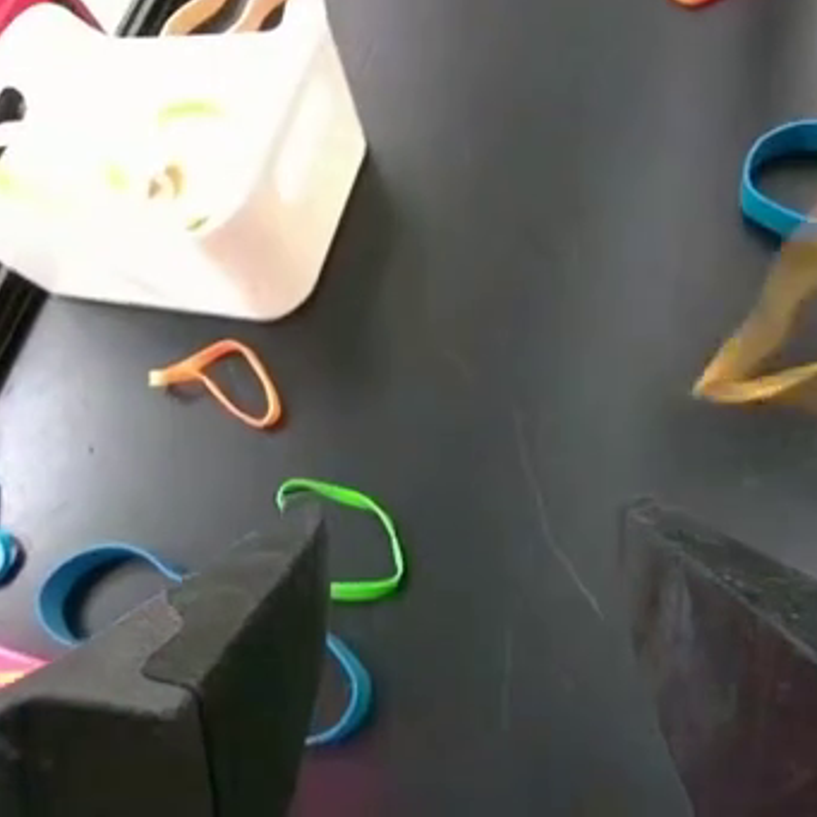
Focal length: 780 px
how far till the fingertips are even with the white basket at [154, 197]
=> 33.7cm.
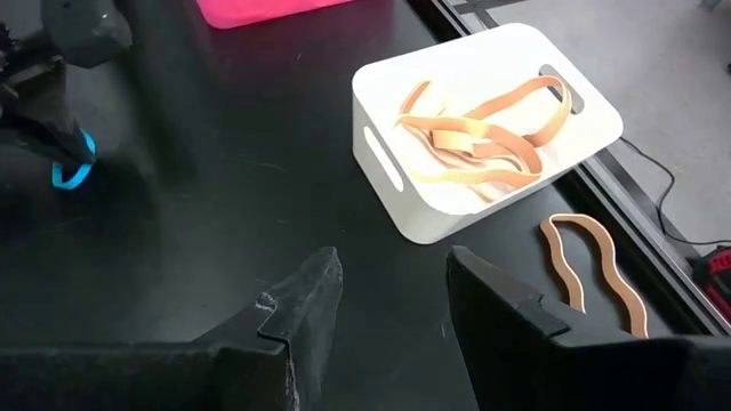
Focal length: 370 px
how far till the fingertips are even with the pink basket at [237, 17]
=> 34.0cm.
